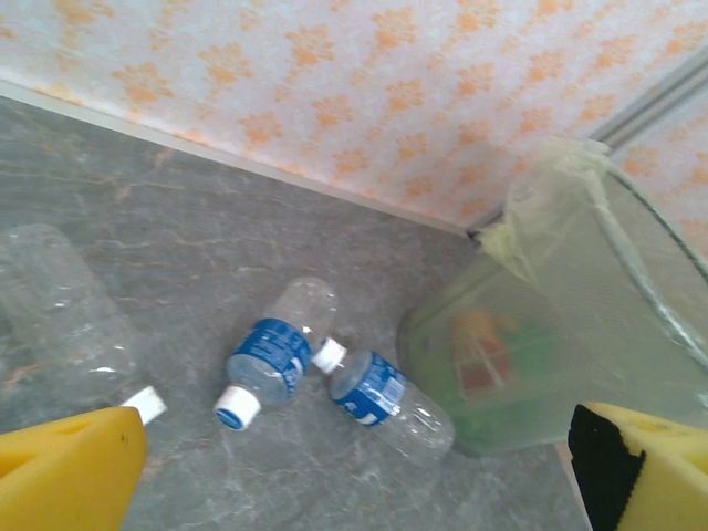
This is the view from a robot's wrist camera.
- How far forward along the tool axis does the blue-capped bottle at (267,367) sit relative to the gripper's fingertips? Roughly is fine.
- 21 cm ahead.
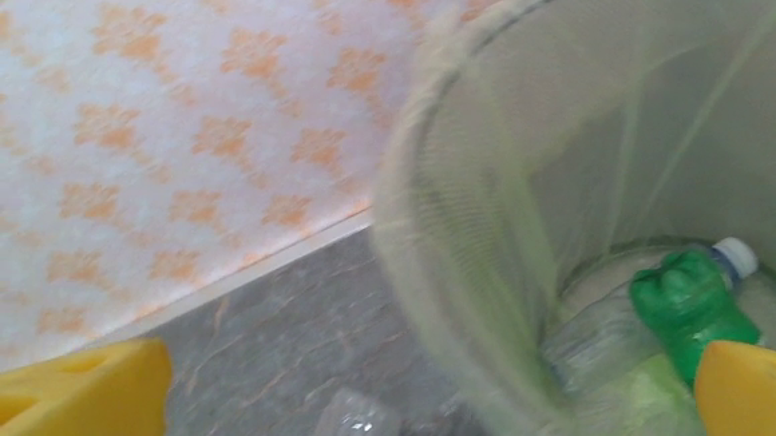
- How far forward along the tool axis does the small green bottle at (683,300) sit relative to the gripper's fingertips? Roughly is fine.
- 21 cm ahead.
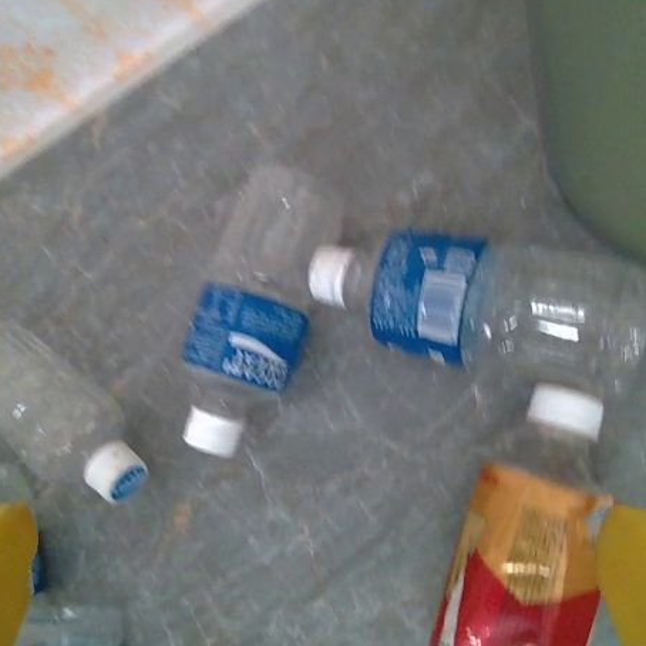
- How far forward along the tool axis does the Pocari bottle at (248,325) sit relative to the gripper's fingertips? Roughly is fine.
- 19 cm ahead.
